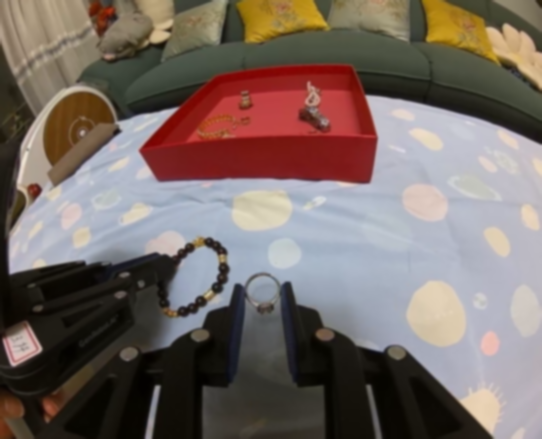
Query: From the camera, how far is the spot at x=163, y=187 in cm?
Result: ~25.4cm.
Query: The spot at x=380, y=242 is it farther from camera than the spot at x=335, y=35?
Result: No.
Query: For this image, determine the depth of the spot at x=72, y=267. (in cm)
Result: ~12.7cm.
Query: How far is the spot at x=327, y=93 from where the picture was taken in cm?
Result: ~34.2cm.
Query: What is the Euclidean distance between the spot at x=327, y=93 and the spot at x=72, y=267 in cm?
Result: ~40.3cm.
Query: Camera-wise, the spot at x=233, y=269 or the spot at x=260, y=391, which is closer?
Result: The spot at x=260, y=391.
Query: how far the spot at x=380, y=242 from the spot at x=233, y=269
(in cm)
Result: ~11.2cm.
